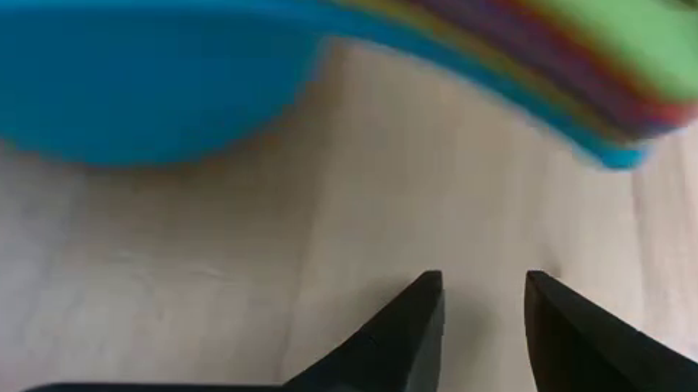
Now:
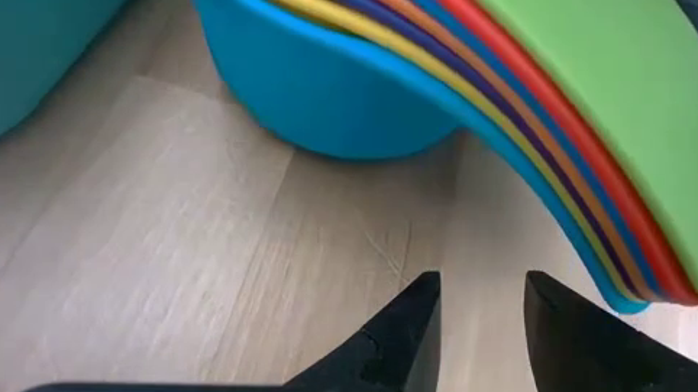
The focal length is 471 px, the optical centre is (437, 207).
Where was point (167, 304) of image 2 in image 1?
out of view
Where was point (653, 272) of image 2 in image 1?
moved
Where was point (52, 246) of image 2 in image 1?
out of view
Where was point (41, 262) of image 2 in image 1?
out of view
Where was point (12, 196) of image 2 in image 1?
out of view
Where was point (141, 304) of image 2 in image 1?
out of view
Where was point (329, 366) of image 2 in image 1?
on the gripper
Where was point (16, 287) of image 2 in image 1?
out of view
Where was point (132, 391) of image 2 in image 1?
on the gripper
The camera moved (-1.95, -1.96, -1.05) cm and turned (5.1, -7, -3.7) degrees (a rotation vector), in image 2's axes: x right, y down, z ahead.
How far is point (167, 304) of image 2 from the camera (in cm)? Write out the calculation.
Same point in image 1: out of view, so can't triangulate
Estimated depth ≈ 10.6 cm
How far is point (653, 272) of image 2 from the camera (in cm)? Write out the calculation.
Same point in image 1: it moved, so can't triangulate
Estimated depth ≈ 8.1 cm
